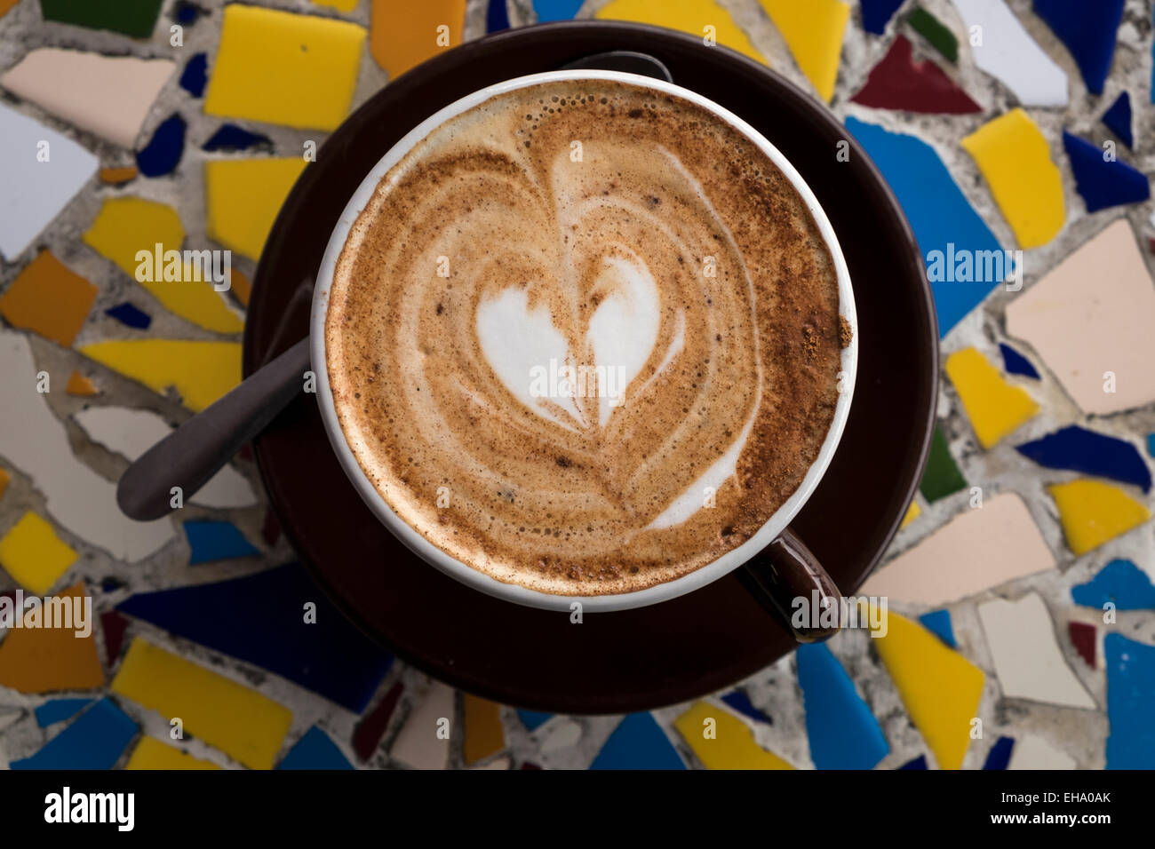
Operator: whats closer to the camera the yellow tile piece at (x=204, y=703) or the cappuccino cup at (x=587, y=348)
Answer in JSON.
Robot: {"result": "cappuccino cup"}
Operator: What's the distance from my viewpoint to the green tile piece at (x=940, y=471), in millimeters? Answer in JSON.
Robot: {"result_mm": 292}
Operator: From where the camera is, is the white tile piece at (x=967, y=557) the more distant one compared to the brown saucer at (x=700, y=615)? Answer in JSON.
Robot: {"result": true}
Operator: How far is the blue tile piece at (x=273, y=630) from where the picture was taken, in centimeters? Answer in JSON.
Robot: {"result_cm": 28.8}
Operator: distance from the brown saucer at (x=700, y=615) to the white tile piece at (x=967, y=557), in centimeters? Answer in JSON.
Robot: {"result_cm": 8.3}
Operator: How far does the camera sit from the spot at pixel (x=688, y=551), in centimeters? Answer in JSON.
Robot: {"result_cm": 22.4}
